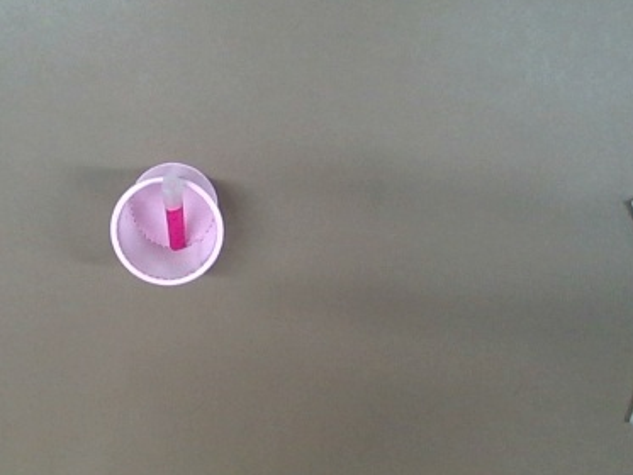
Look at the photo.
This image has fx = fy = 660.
Seen from the camera, the pink cup located at (143, 248) lies at a depth of 581 mm.
The depth at the pink marker located at (175, 226) is 564 mm.
In the real scene, the pink marker located at (175, 226) and the pink cup located at (143, 248) are separated by 42 mm, point to point.
The Euclidean distance from the point at (430, 11) to the point at (413, 184) measures 154 mm.
From the viewpoint of this photo, the point at (192, 275) is 534 mm away.
